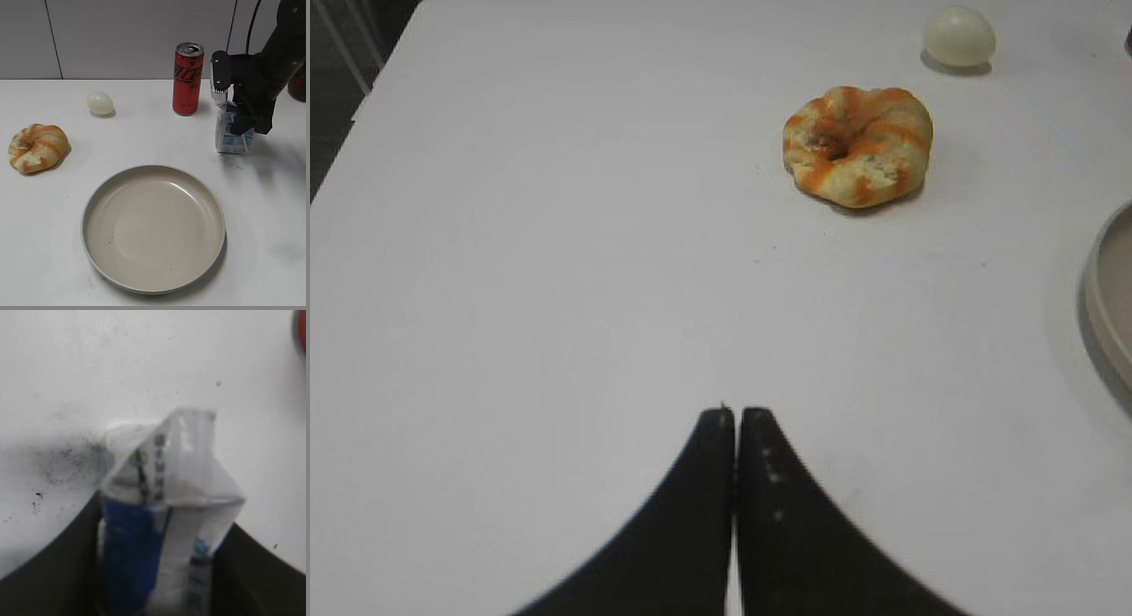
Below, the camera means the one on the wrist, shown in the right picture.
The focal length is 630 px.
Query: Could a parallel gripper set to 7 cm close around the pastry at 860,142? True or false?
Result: false
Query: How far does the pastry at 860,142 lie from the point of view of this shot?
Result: approximately 41.2 cm
